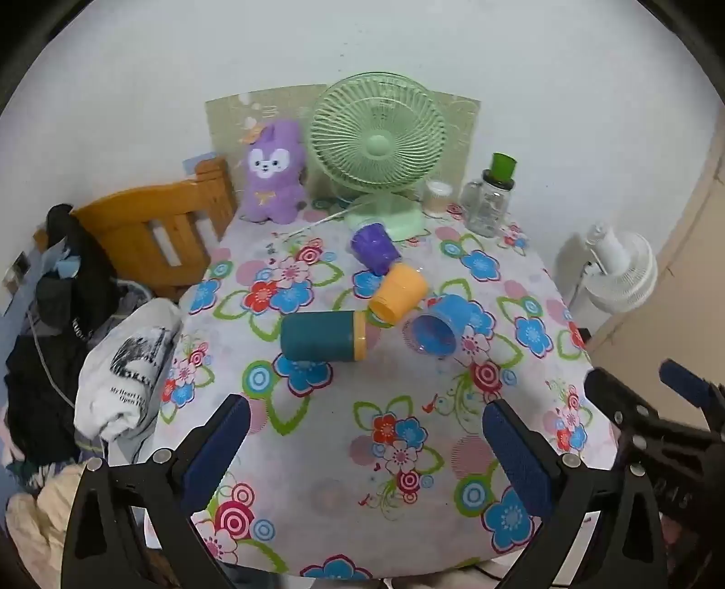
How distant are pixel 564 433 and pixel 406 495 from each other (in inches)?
10.09

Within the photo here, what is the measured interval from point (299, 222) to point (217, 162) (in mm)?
245

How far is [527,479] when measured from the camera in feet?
0.21

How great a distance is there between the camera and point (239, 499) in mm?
243

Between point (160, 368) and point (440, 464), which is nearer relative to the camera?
point (440, 464)

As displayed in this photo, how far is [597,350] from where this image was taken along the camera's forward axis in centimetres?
110.3

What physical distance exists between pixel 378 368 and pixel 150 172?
2.447 ft

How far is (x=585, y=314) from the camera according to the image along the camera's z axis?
1109 mm

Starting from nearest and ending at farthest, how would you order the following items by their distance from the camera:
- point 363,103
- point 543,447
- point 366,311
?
point 543,447 < point 363,103 < point 366,311

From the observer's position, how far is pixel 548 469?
0.06 metres

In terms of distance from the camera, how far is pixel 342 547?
0.21 meters

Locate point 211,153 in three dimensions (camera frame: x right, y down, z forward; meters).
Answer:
(-0.360, -0.346, 0.539)

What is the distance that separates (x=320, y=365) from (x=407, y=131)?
1.165ft

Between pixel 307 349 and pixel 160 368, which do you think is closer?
pixel 307 349

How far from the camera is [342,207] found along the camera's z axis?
63.8 centimetres

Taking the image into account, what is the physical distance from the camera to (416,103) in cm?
32.3

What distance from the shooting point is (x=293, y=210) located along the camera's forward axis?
0.59m

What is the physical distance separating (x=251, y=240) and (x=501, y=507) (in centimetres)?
64.0

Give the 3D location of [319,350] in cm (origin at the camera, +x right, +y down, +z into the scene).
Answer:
(-5.5, 7.1, 34.8)

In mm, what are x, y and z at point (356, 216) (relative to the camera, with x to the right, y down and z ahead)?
(-12, -167, 583)

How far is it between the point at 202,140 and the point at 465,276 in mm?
660

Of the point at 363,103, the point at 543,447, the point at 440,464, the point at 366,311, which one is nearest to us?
the point at 543,447

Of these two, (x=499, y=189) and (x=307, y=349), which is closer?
(x=307, y=349)
